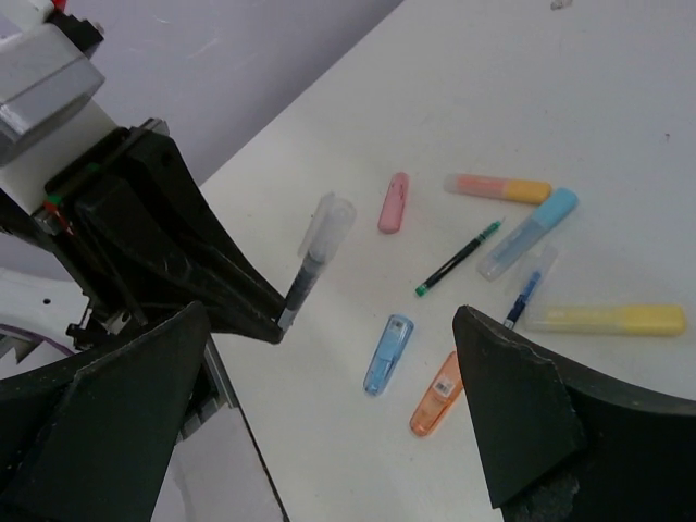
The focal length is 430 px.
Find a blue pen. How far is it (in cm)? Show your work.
Position in the image: (399, 326)
Edges: (369, 393), (403, 317)
Size in the image = sqrt((403 - 369)**2 + (393 - 317)**2) = 83 px
True size ~ 8.5 cm
Depth = focal length * true size / size in the image = 430 * 8.5 / 83 = 44.0 cm
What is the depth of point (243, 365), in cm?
52.7
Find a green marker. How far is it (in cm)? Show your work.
Position in the image: (476, 241)
Edges: (417, 294), (502, 220)
Size in the image = sqrt((502 - 417)**2 + (294 - 220)**2) = 113 px
True size ~ 12.0 cm
Depth = focal length * true size / size in the image = 430 * 12.0 / 113 = 45.7 cm
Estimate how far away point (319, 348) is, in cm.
48.9
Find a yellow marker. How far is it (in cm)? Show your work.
Position in the image: (523, 190)
Edges: (445, 183), (549, 194)
Size in the image = sqrt((549 - 445)**2 + (194 - 183)**2) = 105 px
True size ~ 11.8 cm
Depth = focal length * true size / size in the image = 430 * 11.8 / 105 = 48.3 cm
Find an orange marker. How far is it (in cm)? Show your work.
Position in the image: (446, 388)
Edges: (427, 388), (452, 404)
Size in the image = sqrt((452 - 427)**2 + (404 - 388)**2) = 30 px
True size ~ 2.6 cm
Depth = focal length * true size / size in the image = 430 * 2.6 / 30 = 37.3 cm
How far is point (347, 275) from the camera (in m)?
0.52
